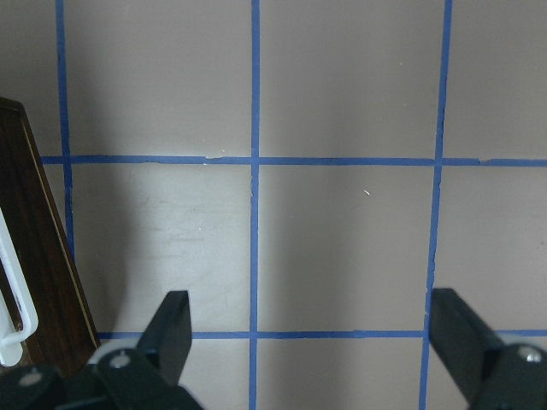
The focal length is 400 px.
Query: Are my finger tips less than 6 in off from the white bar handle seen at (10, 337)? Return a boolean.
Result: False
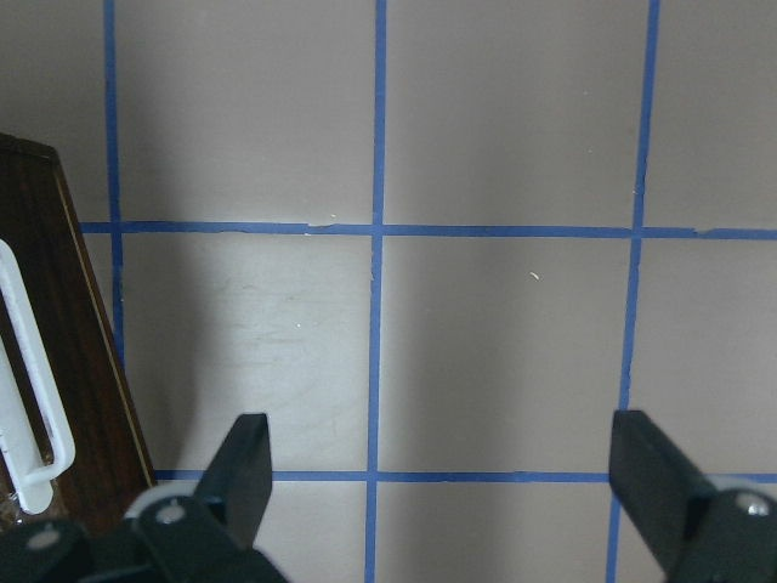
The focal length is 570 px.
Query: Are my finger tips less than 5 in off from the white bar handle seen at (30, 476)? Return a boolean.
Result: False
